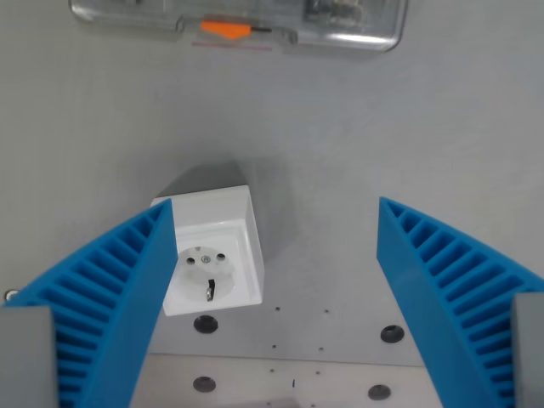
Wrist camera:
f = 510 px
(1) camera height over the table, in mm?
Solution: around 300 mm
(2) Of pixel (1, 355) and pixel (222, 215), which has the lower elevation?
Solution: pixel (222, 215)
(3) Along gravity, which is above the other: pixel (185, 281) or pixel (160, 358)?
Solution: pixel (185, 281)
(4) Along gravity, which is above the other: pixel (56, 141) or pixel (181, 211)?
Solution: pixel (181, 211)
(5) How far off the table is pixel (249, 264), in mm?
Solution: around 47 mm
